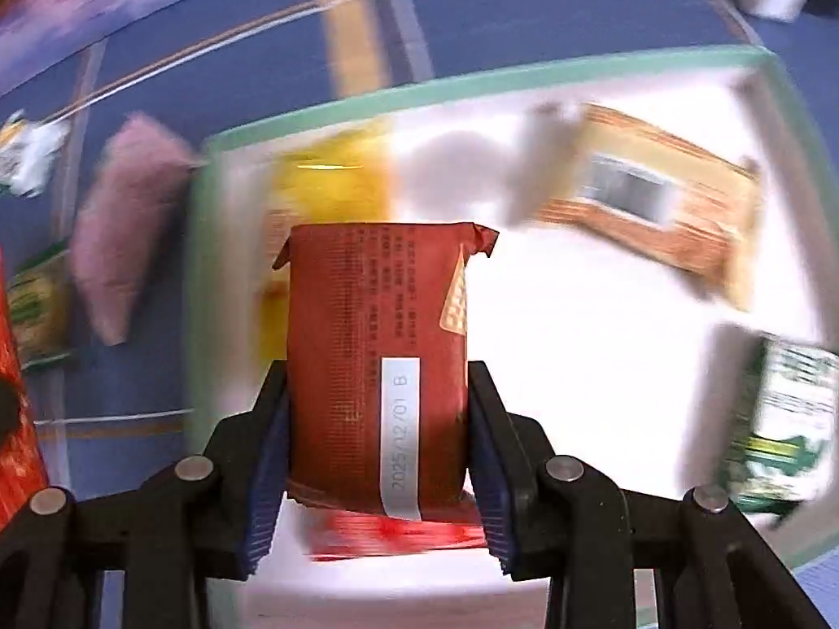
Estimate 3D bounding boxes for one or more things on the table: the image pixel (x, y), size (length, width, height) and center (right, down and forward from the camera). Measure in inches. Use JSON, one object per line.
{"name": "pink snack package", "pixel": [144, 168], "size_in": [4.3, 1.9, 1.9], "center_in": [-5.7, -1.4, 8.7]}

